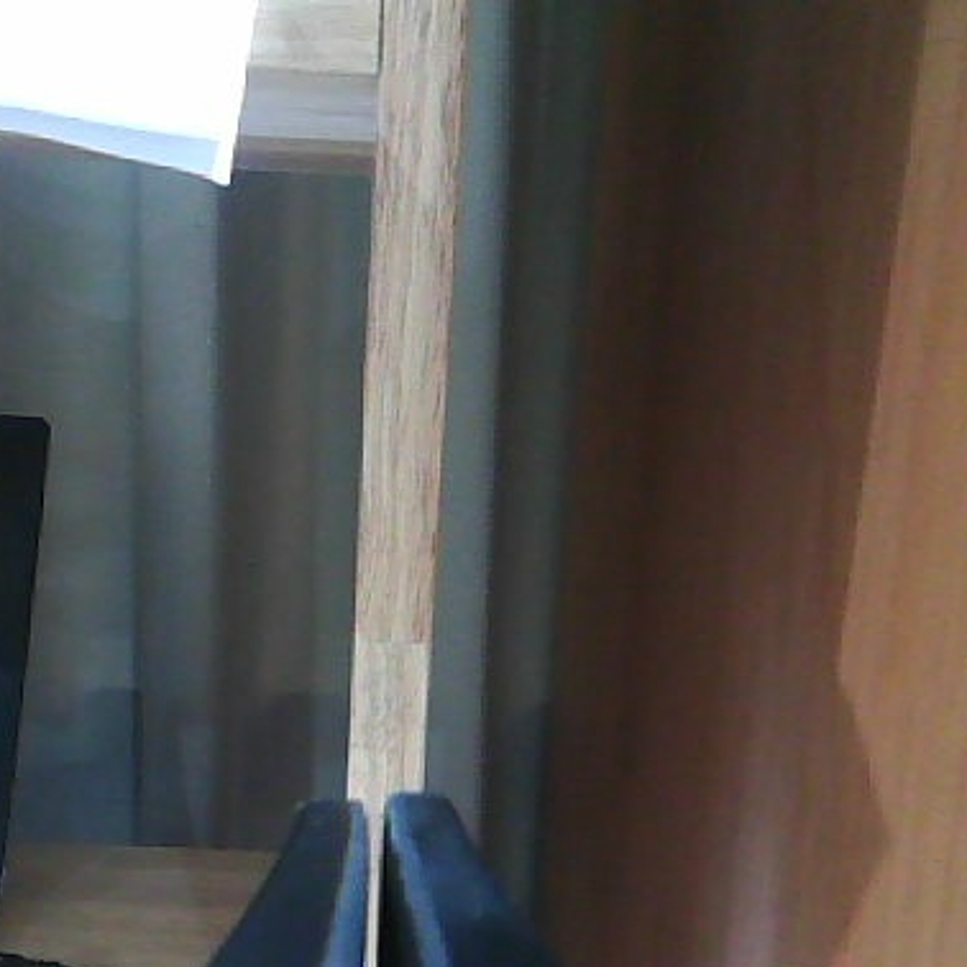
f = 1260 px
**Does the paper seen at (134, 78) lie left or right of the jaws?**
Looks like left.

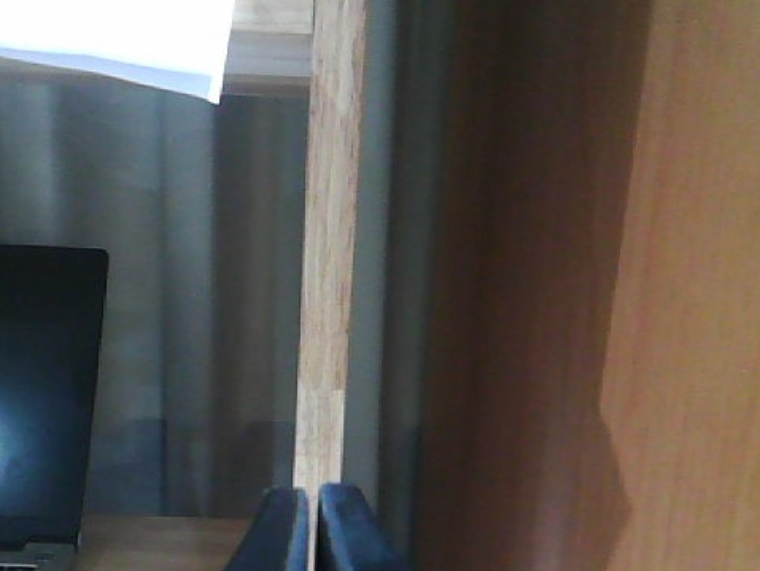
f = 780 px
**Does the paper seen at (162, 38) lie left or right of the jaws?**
Looks like left.

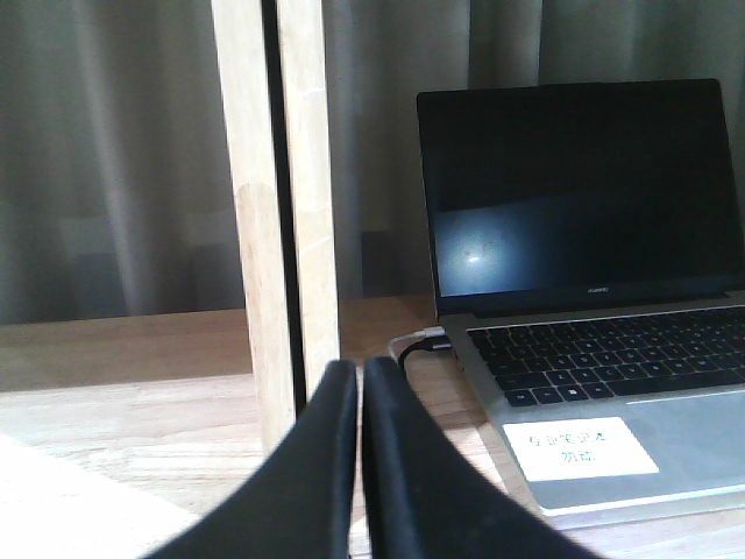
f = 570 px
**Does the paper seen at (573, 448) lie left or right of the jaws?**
Looks like right.

